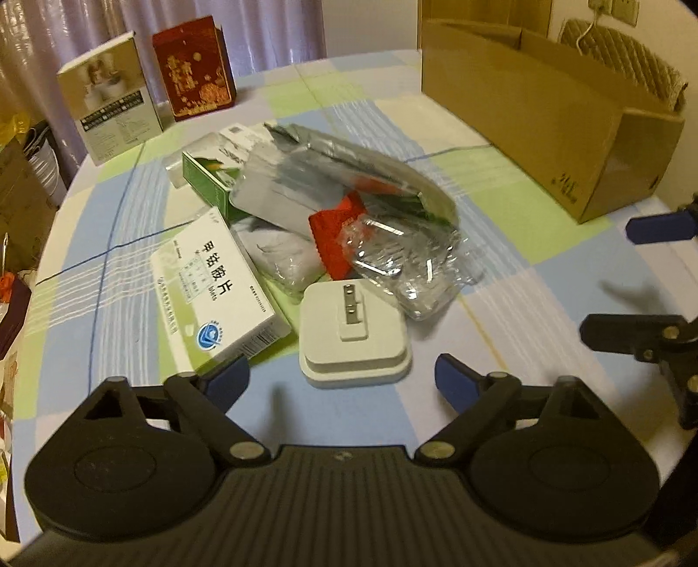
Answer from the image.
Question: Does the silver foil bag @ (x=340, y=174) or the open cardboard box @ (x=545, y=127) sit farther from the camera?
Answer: the open cardboard box

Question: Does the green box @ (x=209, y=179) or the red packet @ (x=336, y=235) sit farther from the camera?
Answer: the green box

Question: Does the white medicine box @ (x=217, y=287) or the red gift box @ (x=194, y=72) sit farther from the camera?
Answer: the red gift box

